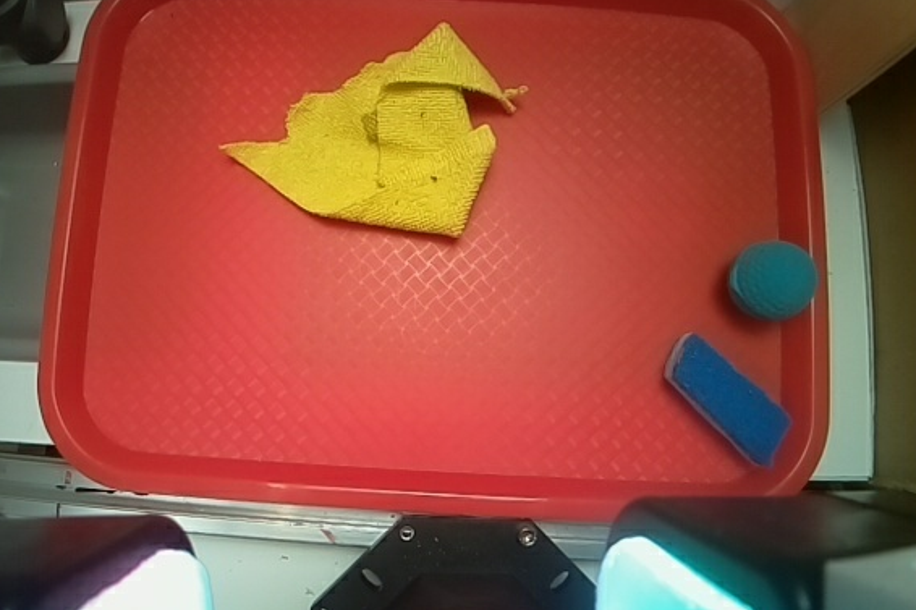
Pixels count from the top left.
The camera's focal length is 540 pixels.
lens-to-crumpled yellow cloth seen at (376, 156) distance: 0.28 m
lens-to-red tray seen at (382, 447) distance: 0.28 m
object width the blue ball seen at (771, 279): 0.04 m
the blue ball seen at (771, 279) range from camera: 0.25 m
